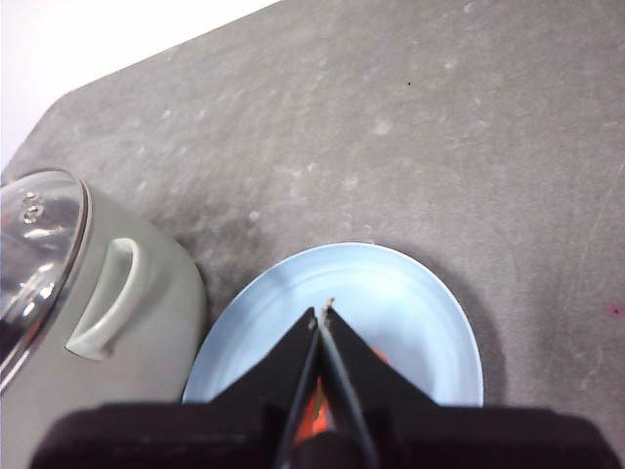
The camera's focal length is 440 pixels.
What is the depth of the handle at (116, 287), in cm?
24.5
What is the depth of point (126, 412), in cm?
5.6
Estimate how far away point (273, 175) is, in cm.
44.0
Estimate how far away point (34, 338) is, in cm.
23.3
